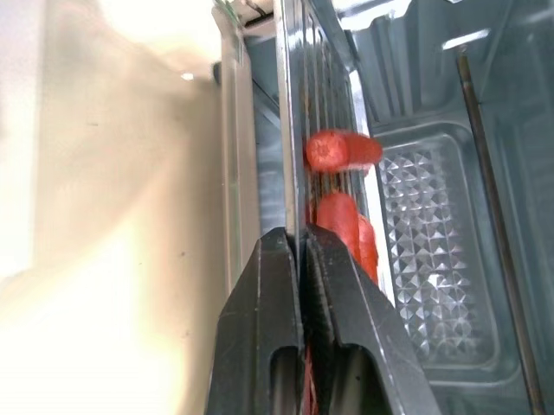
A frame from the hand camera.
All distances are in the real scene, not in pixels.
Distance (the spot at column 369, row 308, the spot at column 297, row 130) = 5.8 centimeters.
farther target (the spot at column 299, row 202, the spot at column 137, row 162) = The spot at column 137, row 162.
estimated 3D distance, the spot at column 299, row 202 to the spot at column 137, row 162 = 11.8 centimeters.
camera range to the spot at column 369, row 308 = 6.2 centimeters.
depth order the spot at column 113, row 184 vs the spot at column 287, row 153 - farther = The spot at column 113, row 184.
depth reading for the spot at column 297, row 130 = 10.2 centimeters.
